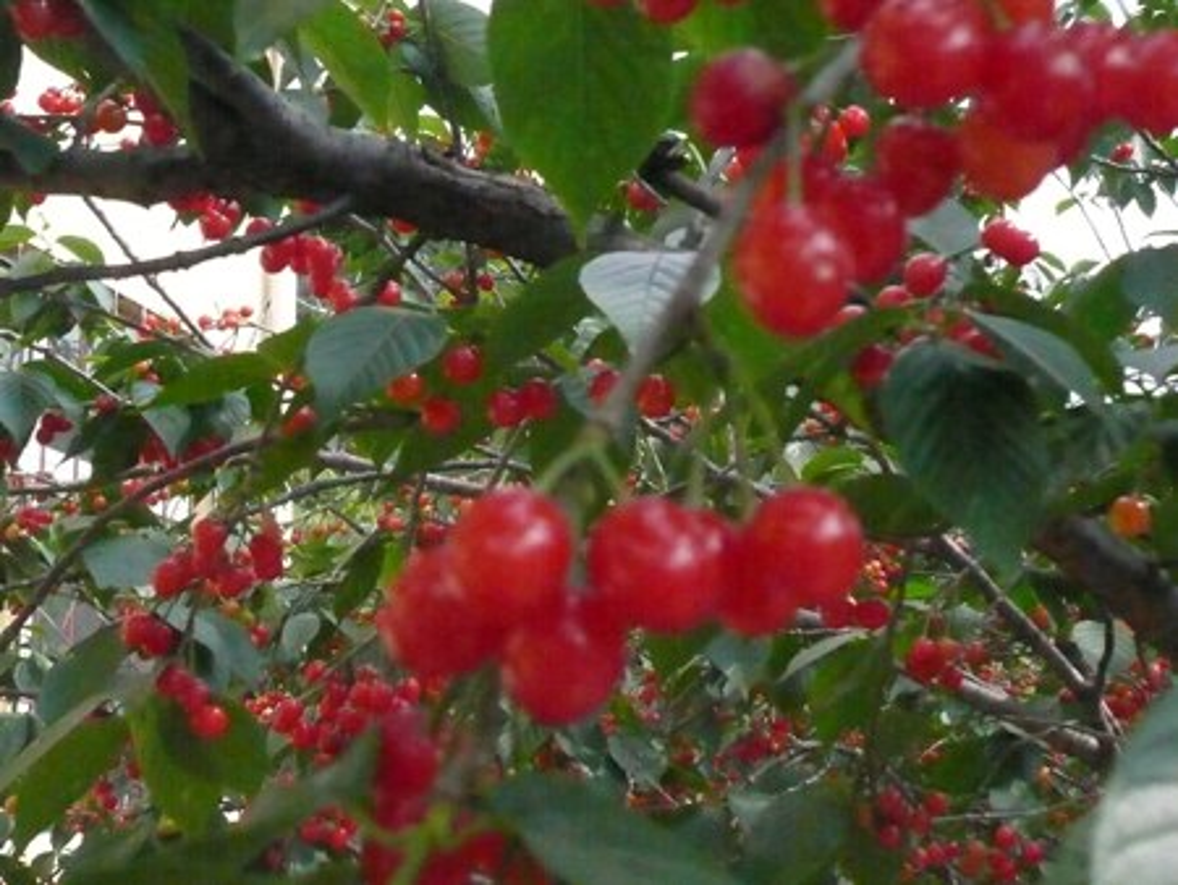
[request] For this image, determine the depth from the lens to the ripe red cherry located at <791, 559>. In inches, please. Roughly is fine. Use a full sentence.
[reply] The range from the camera to the ripe red cherry located at <791, 559> is 14 in.
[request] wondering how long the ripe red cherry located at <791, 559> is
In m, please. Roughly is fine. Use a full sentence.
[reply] Based on the photo, the length of the ripe red cherry located at <791, 559> is estimated at 0.02 m.
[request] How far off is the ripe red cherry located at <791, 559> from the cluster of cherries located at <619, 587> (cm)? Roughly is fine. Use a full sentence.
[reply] From the cluster of cherries located at <619, 587> to the ripe red cherry located at <791, 559> it is 3 cm.
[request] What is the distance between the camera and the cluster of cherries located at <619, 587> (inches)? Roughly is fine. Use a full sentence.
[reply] The estimated depth of the cluster of cherries located at <619, 587> from the camera is 13 in.
